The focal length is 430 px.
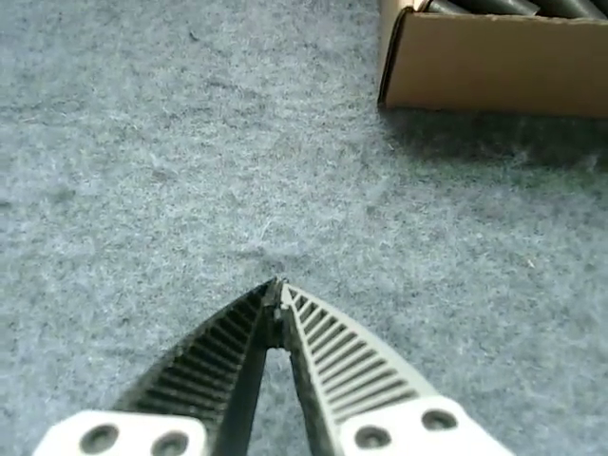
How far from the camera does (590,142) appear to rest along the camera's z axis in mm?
169

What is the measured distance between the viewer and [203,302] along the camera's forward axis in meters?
0.15

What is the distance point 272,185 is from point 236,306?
65 millimetres

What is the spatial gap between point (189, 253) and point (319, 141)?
0.07 metres

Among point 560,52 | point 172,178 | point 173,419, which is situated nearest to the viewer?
point 173,419

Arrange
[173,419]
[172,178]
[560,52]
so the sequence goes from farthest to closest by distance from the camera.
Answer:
1. [172,178]
2. [560,52]
3. [173,419]

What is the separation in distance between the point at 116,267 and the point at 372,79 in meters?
0.13

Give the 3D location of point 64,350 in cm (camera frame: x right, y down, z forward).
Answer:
(-8.5, 4.3, 15.2)

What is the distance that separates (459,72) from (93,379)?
0.553ft

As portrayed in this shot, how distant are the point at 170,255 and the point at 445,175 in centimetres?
11.0

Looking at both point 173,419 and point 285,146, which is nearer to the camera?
point 173,419

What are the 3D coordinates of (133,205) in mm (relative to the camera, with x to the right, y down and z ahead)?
(-67, -9, 169)

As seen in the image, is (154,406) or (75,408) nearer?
(154,406)

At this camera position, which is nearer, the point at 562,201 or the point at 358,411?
the point at 358,411

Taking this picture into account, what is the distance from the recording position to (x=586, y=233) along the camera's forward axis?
0.16 m

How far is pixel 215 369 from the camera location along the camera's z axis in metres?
0.09

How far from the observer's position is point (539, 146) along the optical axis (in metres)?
0.17

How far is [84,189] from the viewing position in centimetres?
17.2

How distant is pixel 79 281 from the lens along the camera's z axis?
16.0cm

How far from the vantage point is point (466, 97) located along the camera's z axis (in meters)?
0.17

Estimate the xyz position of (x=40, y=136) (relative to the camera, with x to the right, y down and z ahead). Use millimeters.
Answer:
(-111, -38, 181)

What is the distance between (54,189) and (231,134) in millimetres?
74

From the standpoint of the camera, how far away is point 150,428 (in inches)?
2.87
